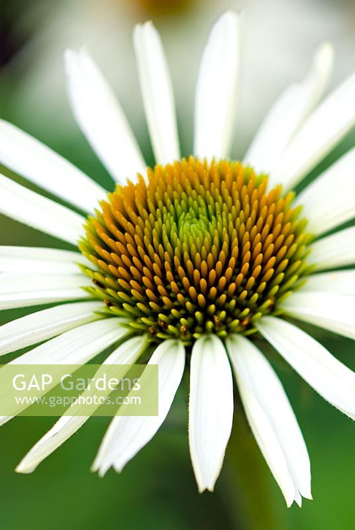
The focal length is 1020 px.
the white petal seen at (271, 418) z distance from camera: 0.152 meters
